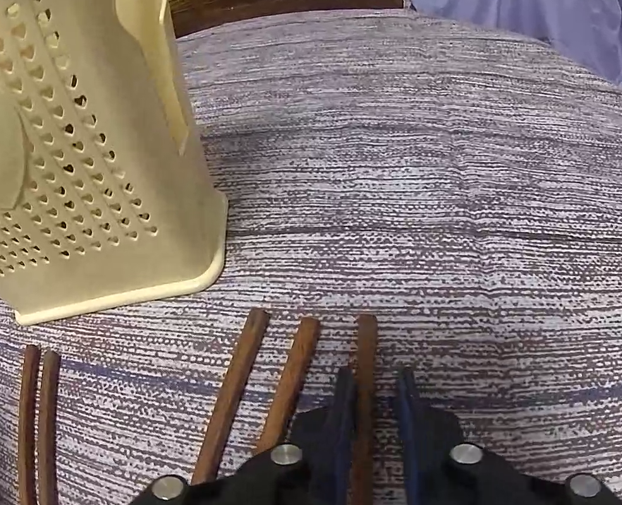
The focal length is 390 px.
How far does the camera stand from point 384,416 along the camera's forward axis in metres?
0.12

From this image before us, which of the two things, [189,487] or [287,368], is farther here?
[287,368]

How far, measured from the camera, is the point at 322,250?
6.54 inches

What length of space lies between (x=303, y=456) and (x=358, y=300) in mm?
79

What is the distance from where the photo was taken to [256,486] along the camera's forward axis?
0.221ft

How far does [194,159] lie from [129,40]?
0.07m

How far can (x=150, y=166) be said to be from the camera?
11.9 centimetres

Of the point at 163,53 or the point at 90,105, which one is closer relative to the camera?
the point at 90,105

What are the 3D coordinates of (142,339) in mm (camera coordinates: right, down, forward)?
(-73, 35, 153)

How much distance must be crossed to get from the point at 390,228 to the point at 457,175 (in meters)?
0.05

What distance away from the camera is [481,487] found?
6.0 centimetres

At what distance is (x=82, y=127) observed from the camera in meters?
0.10

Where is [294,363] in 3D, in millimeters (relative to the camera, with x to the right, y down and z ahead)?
(-6, 39, 132)

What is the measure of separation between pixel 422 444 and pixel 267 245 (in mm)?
114

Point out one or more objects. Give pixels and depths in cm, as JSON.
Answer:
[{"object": "cream perforated plastic holder", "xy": [56, 158], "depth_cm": 10.5}]

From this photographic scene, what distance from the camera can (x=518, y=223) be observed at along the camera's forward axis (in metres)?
0.16

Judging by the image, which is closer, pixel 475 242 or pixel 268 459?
pixel 268 459

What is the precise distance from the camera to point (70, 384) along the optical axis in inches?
5.63
